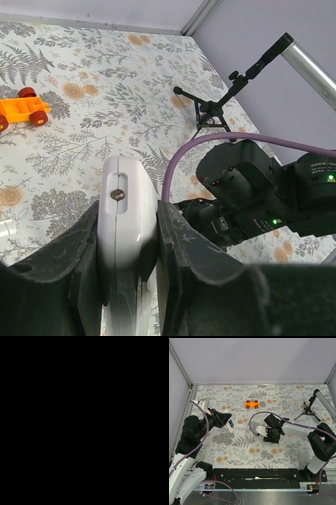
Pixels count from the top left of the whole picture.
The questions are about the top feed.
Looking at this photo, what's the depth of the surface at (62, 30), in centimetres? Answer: Close to 66.0 cm.
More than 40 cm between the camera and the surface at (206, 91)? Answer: Yes.
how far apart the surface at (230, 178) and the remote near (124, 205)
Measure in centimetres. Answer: Looks like 24.6 cm.
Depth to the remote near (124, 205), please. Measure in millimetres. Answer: That's 107 mm.
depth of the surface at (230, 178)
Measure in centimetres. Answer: Approximately 34.0 cm.
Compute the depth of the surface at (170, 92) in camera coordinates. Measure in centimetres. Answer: It's roughly 76.2 cm from the lens.
